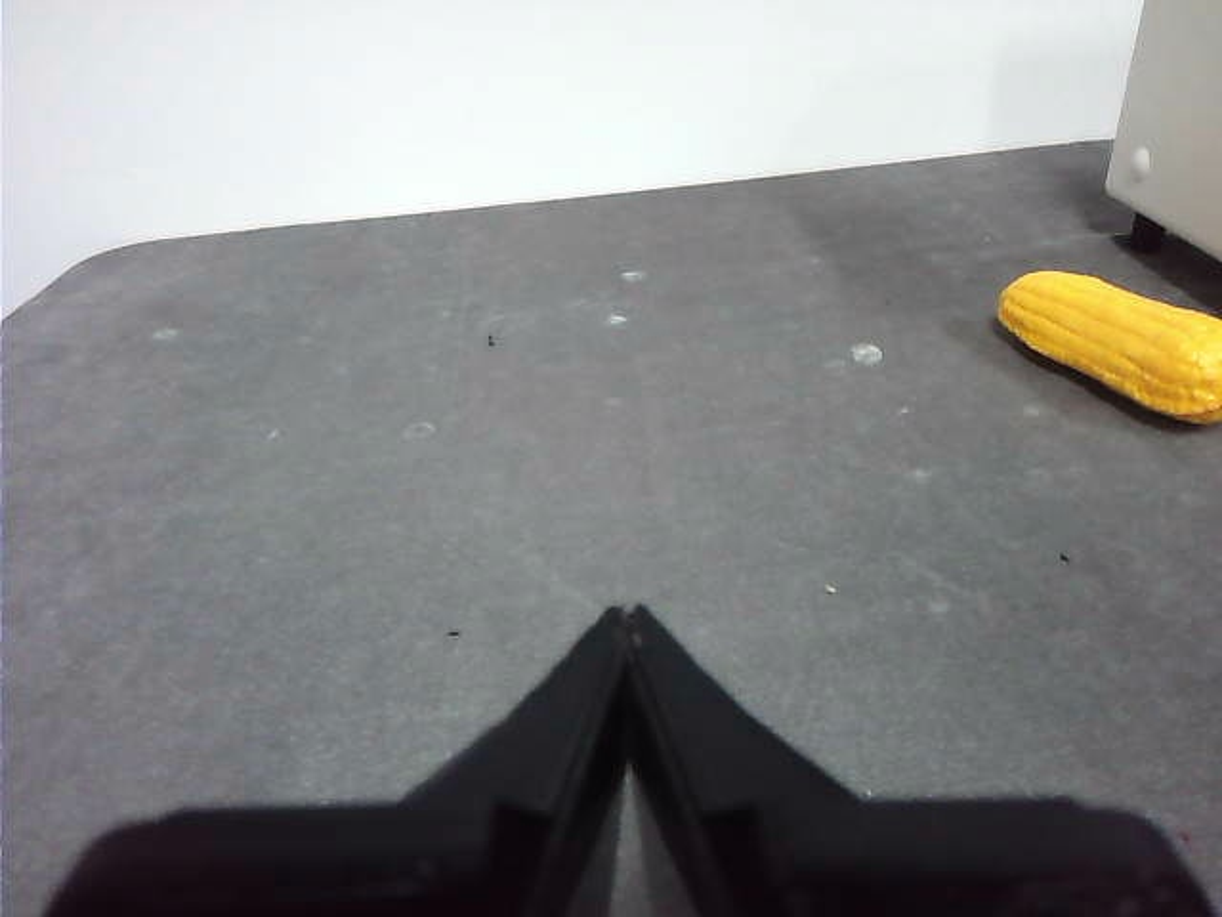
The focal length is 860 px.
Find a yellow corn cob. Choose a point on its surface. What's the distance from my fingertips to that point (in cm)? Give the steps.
Where the fingertips would meet: at (632, 667), depth ≈ 12.3 cm
Yellow corn cob: at (1156, 352), depth ≈ 36.2 cm
Forward = object depth − fingertip depth = 36.2 − 12.3 = 23.9 cm
Right of the fingertips ≈ 21.9 cm
Down from the fingertips ≈ -7.4 cm
Total distance = √(forward² + right² + down²) = √(23.9² + 21.9² + (-7.4)²) = 33.3 cm
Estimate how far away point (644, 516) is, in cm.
34.9
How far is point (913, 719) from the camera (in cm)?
25.5
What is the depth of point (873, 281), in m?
0.529
